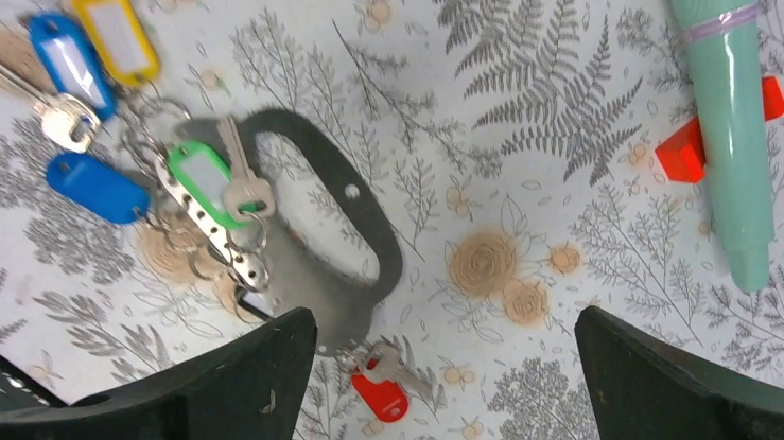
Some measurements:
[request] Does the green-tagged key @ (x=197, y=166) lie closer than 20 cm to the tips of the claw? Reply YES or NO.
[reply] YES
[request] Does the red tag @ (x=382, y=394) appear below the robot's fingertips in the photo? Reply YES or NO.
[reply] YES
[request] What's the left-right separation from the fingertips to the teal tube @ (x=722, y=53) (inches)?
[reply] right: 6.0 in
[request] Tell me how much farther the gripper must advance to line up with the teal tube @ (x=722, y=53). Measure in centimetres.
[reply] roughly 16.8 cm
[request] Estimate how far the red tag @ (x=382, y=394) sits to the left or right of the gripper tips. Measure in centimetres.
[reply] left: 4.1 cm
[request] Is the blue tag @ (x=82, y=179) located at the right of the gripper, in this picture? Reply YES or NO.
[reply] NO
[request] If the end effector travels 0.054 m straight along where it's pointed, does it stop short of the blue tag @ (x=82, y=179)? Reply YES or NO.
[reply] YES
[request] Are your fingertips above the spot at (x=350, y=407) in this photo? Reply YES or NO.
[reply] YES
